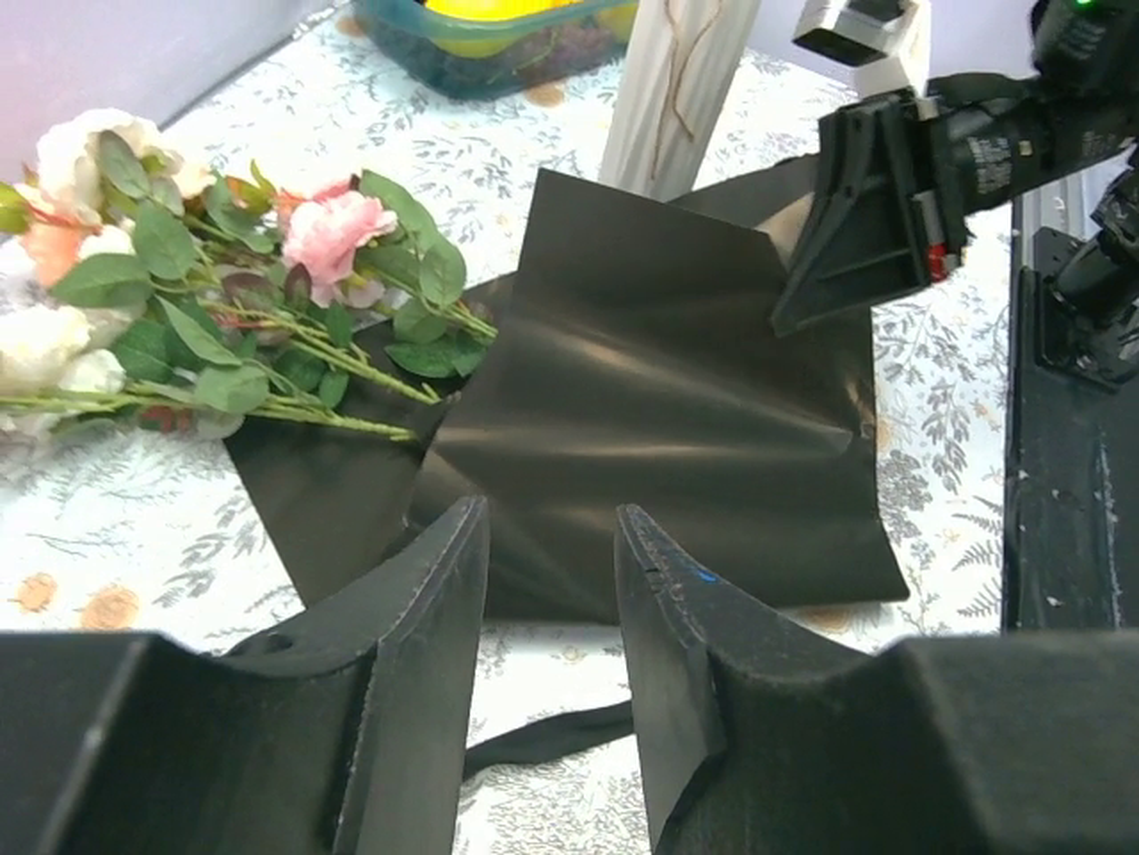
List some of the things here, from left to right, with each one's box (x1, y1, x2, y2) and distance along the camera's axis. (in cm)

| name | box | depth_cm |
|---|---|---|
| pink artificial flower | [18, 187, 100, 289] | 40.9 |
| white artificial flower | [37, 109, 164, 216] | 38.9 |
| white artificial flower | [78, 226, 135, 260] | 40.1 |
| white artificial flower | [171, 155, 215, 200] | 46.4 |
| pink artificial flower | [283, 191, 397, 308] | 41.9 |

